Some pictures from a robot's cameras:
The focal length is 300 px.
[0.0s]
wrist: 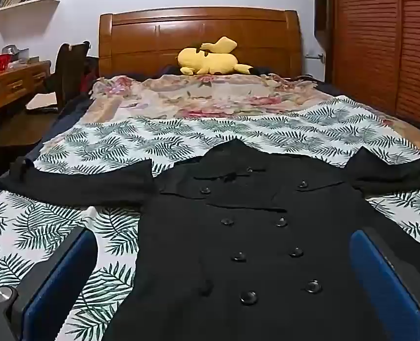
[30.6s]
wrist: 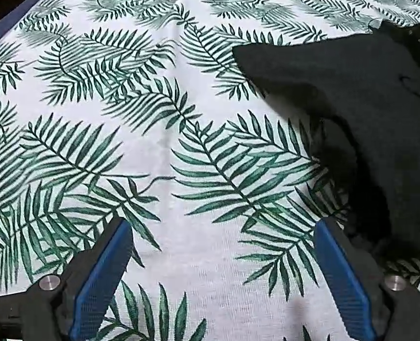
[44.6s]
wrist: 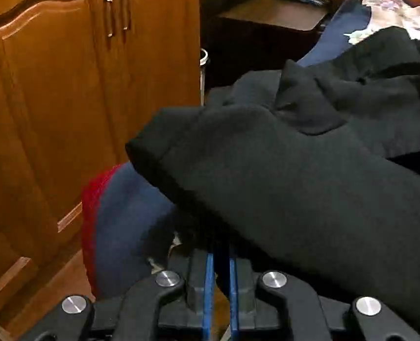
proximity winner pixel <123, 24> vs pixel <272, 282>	pixel <272, 282>
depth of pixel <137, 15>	27.1 inches
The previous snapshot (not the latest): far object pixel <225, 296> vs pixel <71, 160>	pixel <71, 160>
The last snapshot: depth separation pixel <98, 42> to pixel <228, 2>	23.3 inches
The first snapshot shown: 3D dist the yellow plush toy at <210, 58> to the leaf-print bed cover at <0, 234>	63.0 inches
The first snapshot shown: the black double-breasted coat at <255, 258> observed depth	17.1 inches
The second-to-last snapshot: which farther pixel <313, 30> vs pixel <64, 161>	pixel <313, 30>
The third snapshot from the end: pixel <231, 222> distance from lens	20.7 inches
